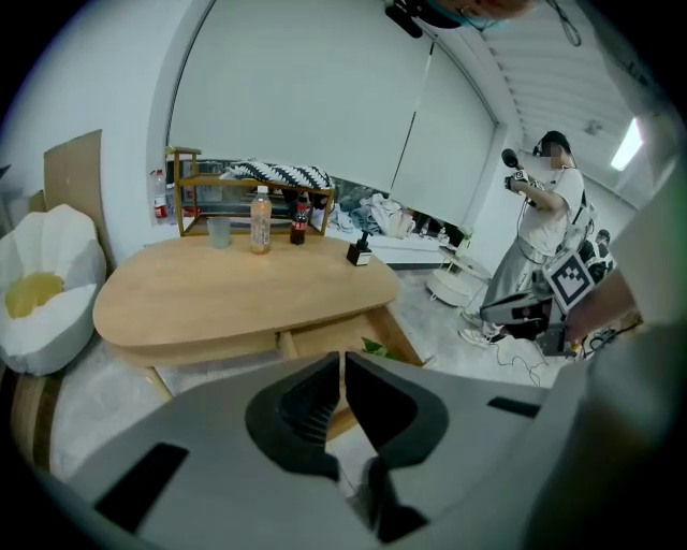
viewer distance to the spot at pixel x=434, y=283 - 147.6 cm
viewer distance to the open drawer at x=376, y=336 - 51.0 cm
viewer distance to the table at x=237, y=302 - 33.0 cm
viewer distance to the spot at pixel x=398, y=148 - 116.3 cm
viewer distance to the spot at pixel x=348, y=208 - 149.2 cm
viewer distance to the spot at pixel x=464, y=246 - 129.5 cm
